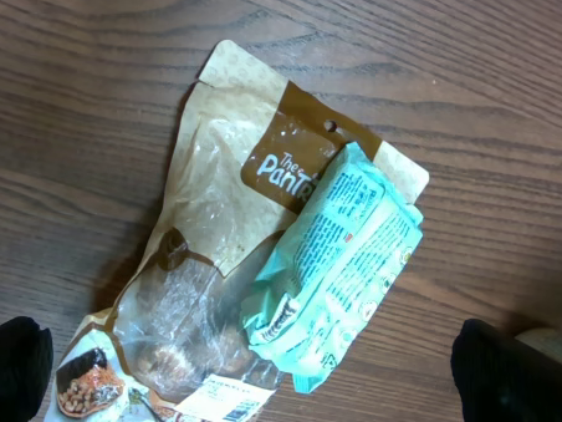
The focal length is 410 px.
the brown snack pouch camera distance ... 0.213 m
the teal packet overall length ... 0.116 m
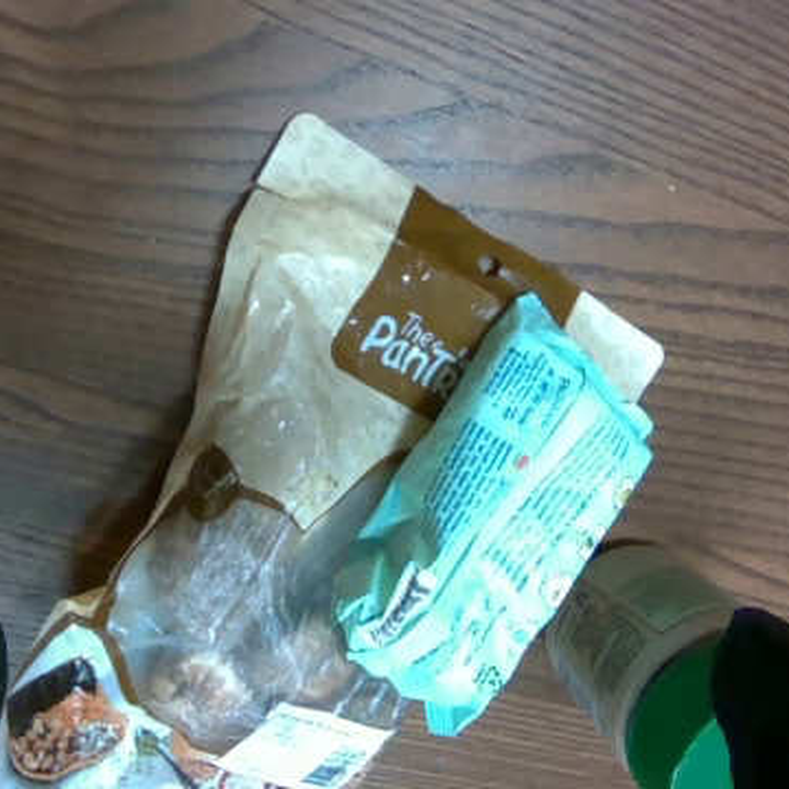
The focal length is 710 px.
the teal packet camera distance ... 0.215 m
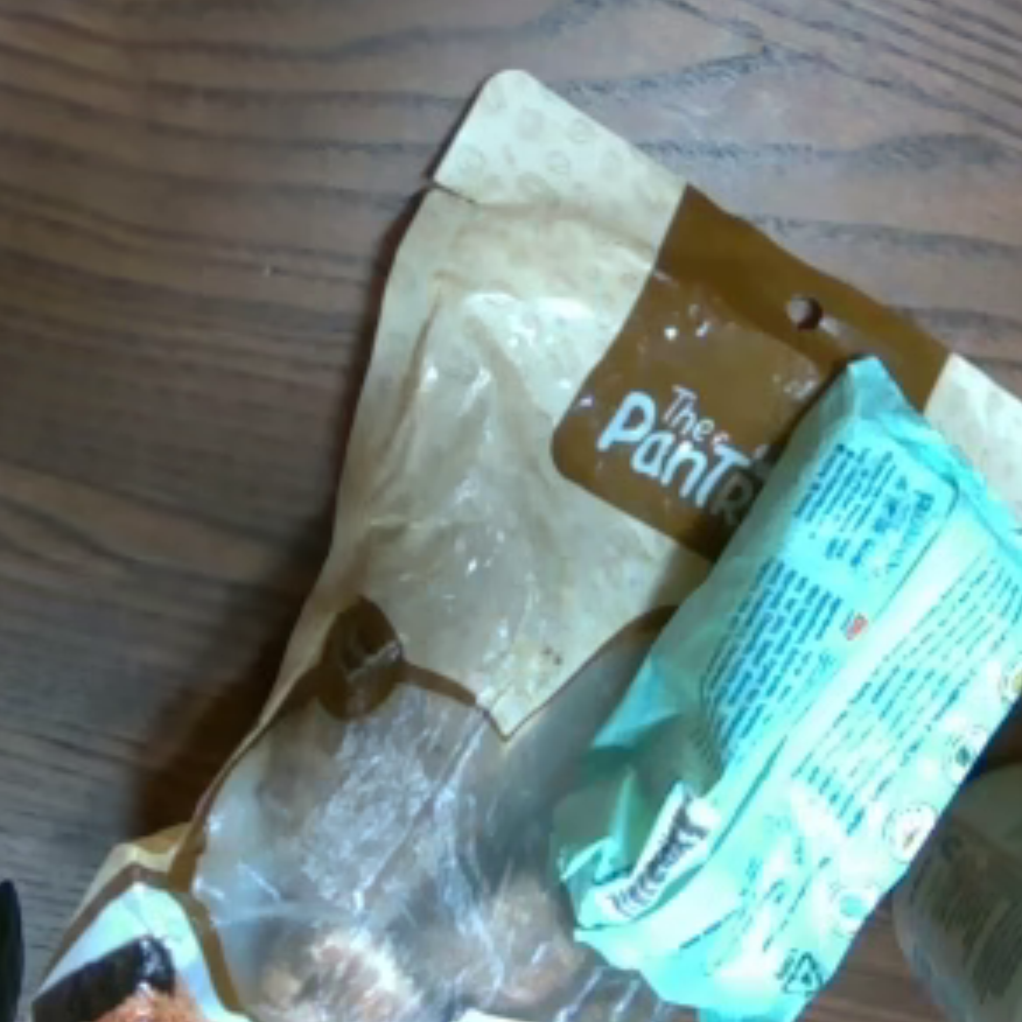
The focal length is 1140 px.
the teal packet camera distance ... 0.214 m
